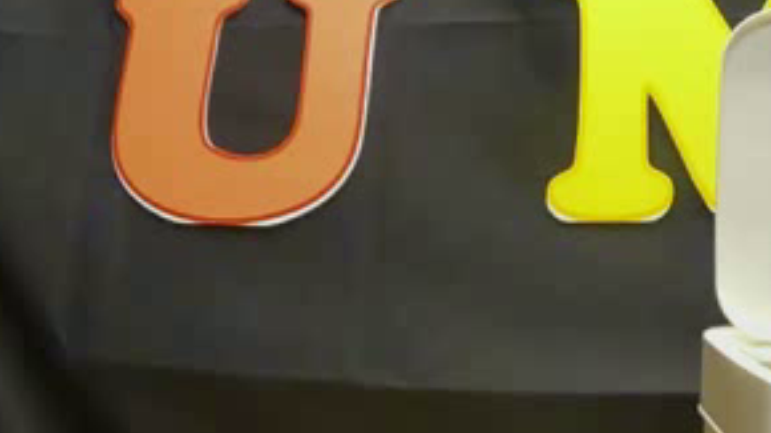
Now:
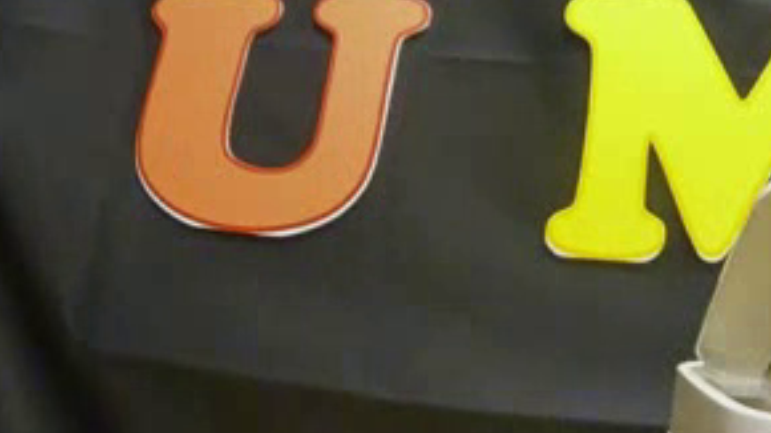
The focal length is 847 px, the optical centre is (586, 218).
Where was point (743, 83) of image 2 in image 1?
[739, 25]
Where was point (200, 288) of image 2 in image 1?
[192, 286]
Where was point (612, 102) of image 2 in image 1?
[605, 55]
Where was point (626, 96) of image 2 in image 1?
[618, 48]
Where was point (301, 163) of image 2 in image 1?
[285, 146]
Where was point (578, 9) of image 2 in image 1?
out of view
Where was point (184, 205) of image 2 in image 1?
[168, 202]
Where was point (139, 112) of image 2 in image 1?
[112, 109]
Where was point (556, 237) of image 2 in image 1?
[559, 201]
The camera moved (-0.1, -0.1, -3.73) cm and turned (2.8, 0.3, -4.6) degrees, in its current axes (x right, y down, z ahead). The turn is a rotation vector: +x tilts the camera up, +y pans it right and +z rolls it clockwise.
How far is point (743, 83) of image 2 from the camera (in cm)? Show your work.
In image 1: (739, 25)
Lens distortion: too large to triangulate
Depth by eye ≈ 76.8 cm
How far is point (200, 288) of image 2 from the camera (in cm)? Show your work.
In image 1: (192, 286)
Lens distortion: too large to triangulate
Depth by eye ≈ 71.6 cm
